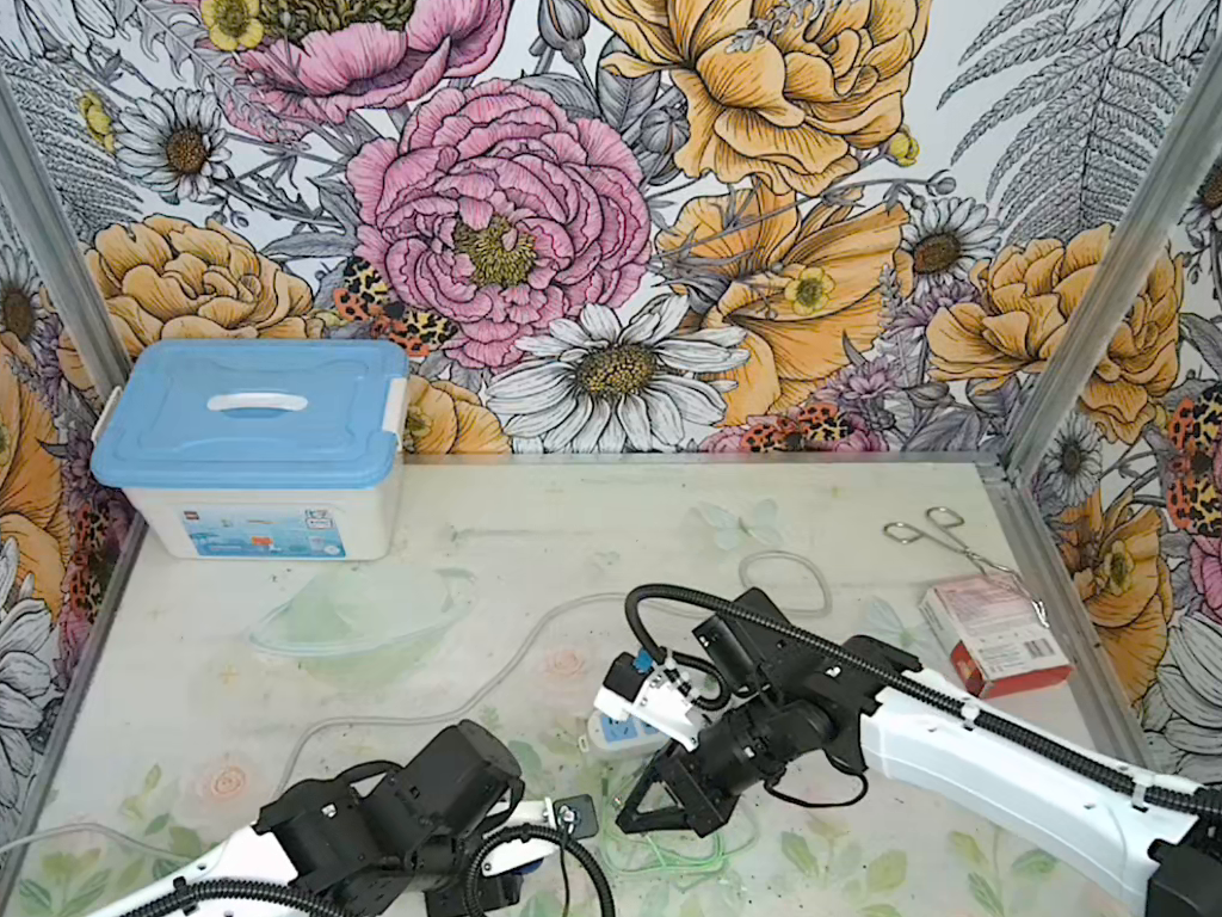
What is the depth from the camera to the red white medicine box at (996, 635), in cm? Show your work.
Opposite edges: (968, 580), (1023, 690)
Physical span ~ 13.9 cm
Span in pixels = sqrt((1023 - 968)**2 + (690 - 580)**2) = 123 px
Focal length ~ 910 px
Distance from the camera = focal length * physical span / span in pixels = 910 * 13.9 / 123 = 102.8 cm
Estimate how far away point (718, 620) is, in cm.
68.9
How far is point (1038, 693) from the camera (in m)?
0.998
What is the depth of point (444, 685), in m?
1.011
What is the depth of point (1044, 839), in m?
0.508
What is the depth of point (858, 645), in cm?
62.8
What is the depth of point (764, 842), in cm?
90.3
